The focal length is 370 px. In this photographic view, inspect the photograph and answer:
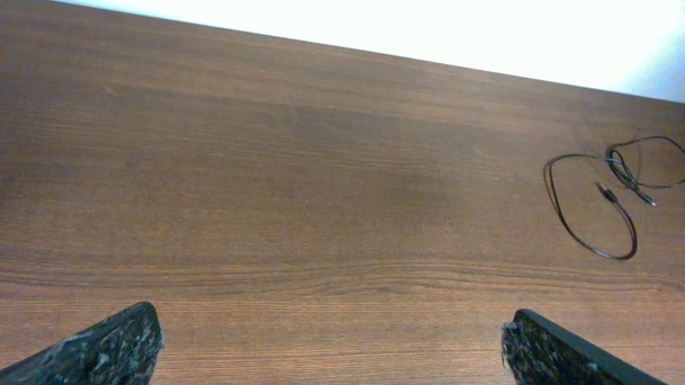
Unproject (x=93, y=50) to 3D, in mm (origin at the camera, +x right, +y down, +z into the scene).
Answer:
(-338, -194, 493)

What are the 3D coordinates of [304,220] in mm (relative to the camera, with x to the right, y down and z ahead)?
(-46, 33, 439)

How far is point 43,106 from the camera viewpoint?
43.2cm

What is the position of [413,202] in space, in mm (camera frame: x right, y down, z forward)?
(95, 13, 491)

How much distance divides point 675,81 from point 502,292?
680mm

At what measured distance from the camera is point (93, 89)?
1.513 ft

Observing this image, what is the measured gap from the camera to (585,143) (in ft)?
2.14

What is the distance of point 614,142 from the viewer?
0.68 metres

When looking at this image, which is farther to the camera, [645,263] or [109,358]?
[645,263]

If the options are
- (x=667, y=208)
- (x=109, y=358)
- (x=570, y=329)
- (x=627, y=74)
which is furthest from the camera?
(x=627, y=74)

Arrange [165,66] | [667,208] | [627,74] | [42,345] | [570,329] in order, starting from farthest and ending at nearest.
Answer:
[627,74], [667,208], [165,66], [570,329], [42,345]

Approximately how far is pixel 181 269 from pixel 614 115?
2.696 feet

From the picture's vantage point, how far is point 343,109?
54.9 centimetres

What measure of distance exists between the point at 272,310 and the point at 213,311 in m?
0.06

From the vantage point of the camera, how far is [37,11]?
504 mm

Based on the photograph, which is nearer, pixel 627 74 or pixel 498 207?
pixel 498 207

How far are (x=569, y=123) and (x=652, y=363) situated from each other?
0.41 metres

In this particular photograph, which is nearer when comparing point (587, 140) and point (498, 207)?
point (498, 207)

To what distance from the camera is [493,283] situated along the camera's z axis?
0.46 metres

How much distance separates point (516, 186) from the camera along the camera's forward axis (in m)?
0.55

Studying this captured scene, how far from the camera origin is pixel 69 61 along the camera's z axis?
474mm

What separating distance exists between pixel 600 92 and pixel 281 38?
654mm

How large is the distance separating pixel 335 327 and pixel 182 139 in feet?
0.96
